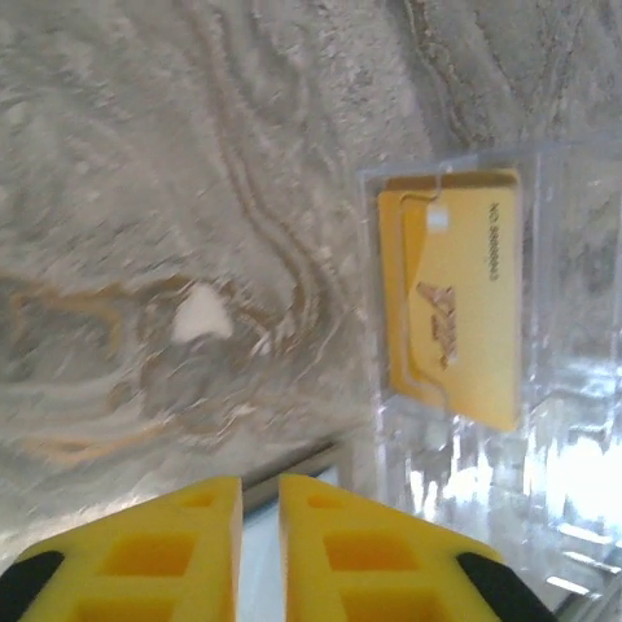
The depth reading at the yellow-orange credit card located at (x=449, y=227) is 17.5 cm.
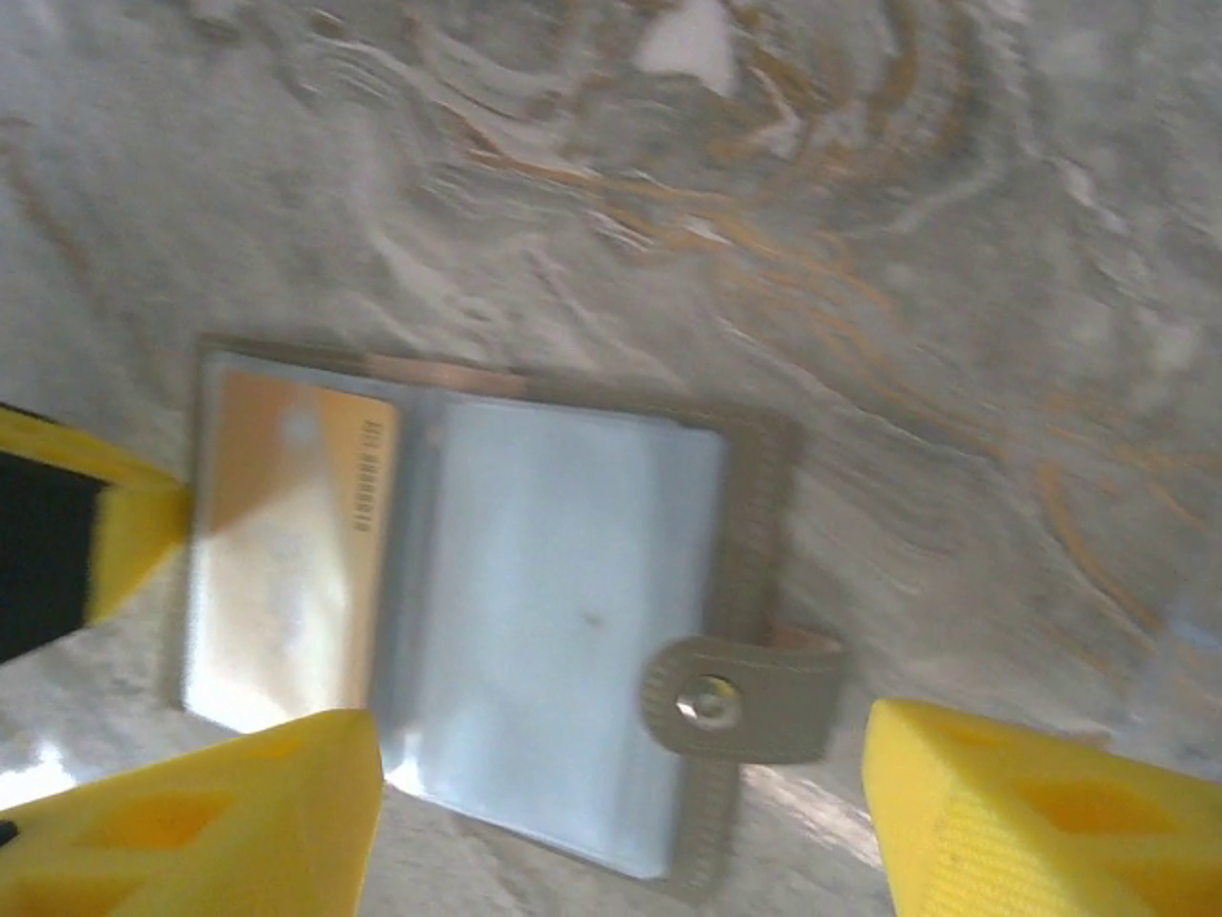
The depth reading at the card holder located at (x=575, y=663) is 15.9 cm.
